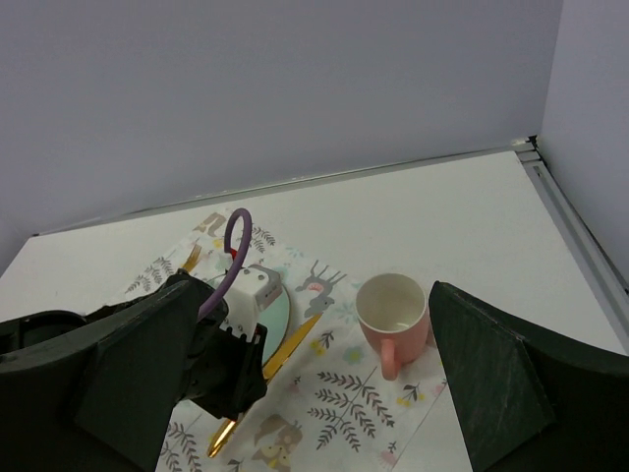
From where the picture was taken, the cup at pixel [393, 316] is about 50.6 centimetres away.
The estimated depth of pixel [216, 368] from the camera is 36.6 centimetres.
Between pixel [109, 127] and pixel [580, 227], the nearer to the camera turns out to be pixel [580, 227].
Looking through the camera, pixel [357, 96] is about 68.1 centimetres away.
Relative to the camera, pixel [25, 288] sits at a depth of 79.8 centimetres.
